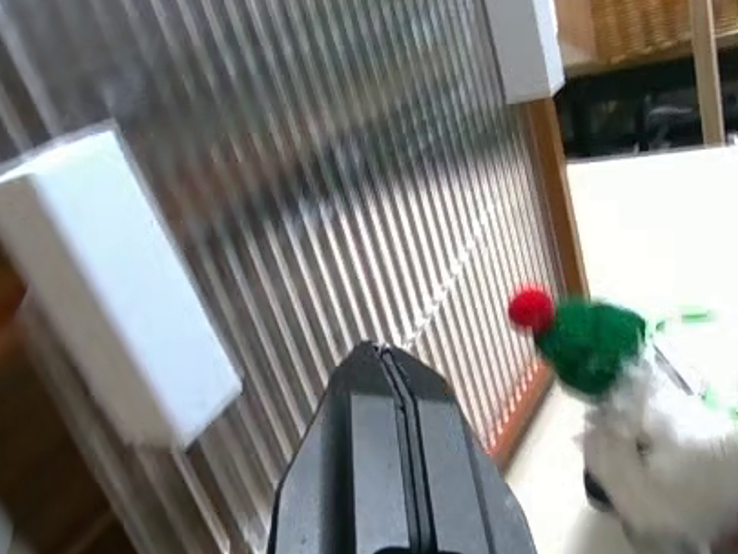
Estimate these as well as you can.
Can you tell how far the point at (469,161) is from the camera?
Around 10.6in.

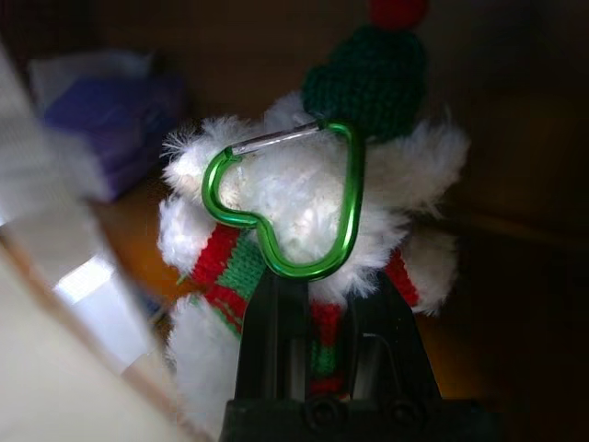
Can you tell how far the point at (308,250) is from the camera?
Around 3.3in.

